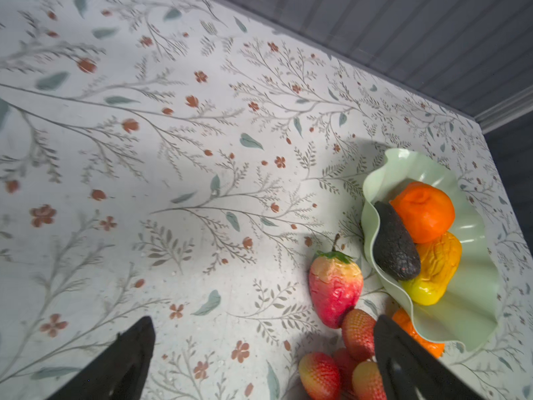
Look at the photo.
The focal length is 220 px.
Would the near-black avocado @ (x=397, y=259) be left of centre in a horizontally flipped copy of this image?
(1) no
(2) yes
2
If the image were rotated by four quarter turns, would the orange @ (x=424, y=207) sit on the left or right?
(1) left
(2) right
2
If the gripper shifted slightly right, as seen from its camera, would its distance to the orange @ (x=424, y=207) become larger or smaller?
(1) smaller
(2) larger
1
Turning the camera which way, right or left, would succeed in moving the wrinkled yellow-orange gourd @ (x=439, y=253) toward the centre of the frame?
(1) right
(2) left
1
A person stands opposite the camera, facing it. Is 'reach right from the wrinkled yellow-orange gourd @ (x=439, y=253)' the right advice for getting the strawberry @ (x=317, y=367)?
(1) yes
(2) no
1
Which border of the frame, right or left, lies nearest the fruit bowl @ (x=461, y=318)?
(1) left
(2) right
2
